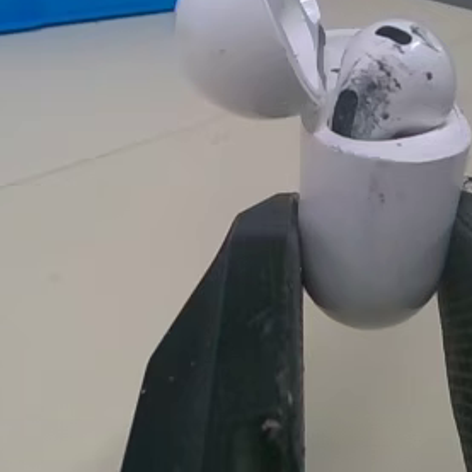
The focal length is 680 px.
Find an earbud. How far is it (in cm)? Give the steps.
Position in the image: (399, 77)
Edges: (338, 80), (455, 80)
Size in the image = 455 − 338 = 117 px
True size ≈ 1.3 cm
Depth = focal length × true size / size in the image = 680 × 1.3 / 117 = 7.6 cm
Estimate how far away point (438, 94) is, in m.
0.076
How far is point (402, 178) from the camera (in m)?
0.073
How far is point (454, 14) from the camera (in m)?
0.703
